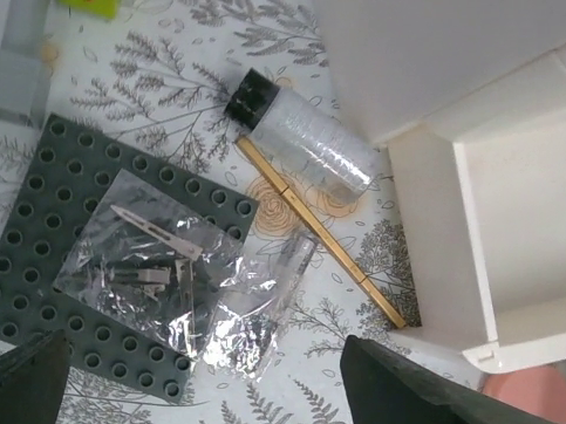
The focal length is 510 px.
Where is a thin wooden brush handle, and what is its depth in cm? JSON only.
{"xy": [244, 143], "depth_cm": 29.6}
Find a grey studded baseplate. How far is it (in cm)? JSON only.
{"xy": [20, 309], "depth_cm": 27.4}
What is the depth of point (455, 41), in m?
0.197
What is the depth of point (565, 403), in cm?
32.1
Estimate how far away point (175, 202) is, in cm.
27.6
